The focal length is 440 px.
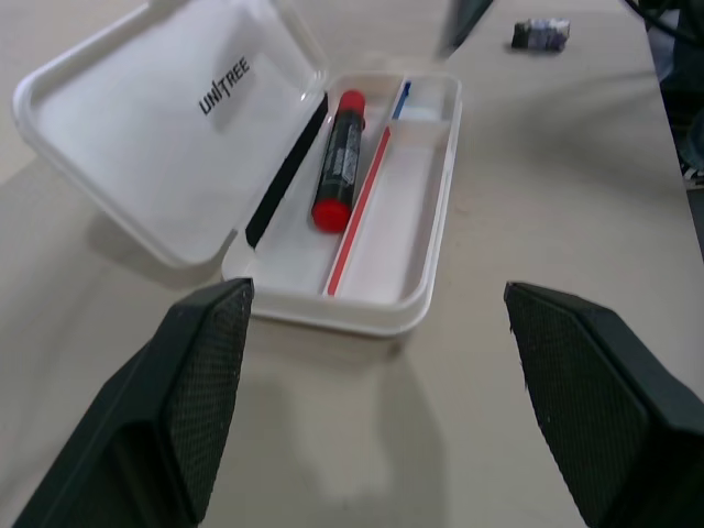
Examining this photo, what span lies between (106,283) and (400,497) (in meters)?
0.18

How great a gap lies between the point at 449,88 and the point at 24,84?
0.22 meters

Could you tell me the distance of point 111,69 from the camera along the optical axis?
15.9cm

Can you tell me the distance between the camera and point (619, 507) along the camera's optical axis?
64 millimetres

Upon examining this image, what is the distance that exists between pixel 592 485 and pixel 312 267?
0.483 ft

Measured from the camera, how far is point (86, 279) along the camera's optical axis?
0.733 ft

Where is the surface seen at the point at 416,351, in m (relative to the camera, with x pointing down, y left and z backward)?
(0.032, -0.025, -0.163)

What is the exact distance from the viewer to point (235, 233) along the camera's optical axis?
0.636 feet

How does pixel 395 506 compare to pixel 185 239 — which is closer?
pixel 395 506

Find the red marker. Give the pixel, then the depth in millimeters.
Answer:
[338, 161], 227 millimeters

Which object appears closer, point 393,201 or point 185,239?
point 185,239

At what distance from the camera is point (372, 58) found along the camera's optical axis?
33.1cm

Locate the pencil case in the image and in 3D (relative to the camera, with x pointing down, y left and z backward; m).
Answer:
(221, 121), at (-0.068, 0.061, -0.204)

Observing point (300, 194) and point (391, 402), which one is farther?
point (300, 194)

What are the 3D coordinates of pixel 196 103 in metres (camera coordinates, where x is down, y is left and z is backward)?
(-0.072, 0.069, -0.192)

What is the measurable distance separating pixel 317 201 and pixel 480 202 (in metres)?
0.08

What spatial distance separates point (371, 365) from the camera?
161 mm

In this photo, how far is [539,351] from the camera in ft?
0.29

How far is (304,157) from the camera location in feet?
0.82
